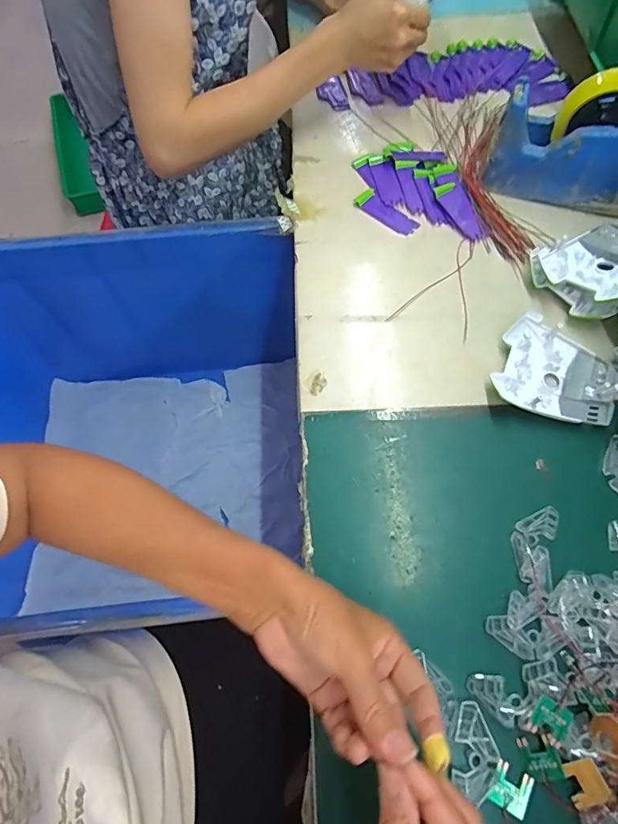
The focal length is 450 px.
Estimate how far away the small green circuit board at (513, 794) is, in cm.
31.2
